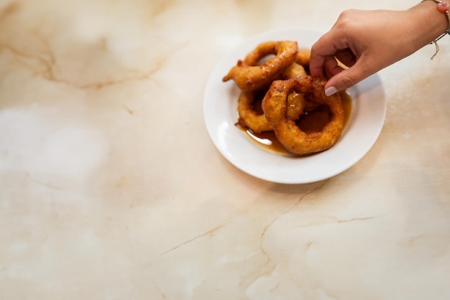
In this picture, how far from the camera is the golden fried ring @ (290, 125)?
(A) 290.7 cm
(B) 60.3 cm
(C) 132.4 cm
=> B
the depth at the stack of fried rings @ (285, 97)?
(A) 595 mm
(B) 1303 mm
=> A
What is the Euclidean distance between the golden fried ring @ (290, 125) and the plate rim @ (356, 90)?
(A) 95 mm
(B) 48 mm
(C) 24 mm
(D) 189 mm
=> A
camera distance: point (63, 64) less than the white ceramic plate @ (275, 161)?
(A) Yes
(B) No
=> B
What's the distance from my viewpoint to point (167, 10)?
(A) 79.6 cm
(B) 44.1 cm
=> A
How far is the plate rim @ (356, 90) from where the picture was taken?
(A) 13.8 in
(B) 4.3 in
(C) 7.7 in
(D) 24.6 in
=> D
